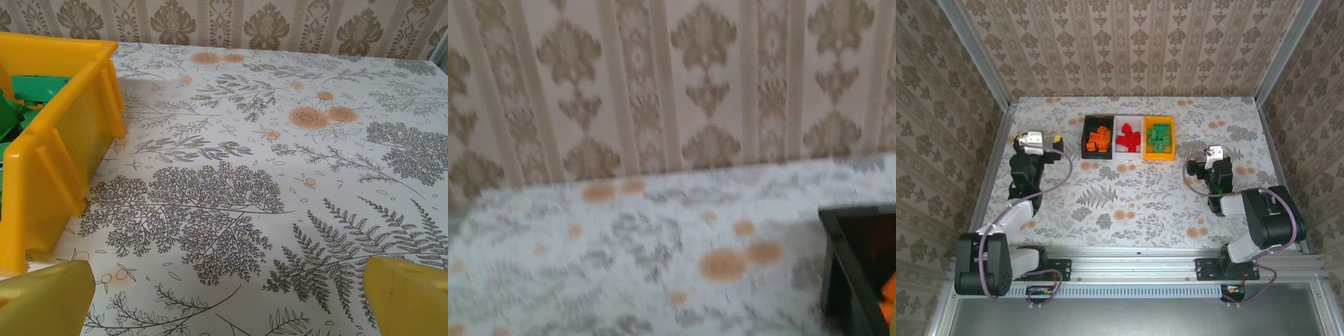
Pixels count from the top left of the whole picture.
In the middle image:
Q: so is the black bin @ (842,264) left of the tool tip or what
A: No.
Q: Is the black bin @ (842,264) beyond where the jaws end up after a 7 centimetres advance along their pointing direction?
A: Yes.
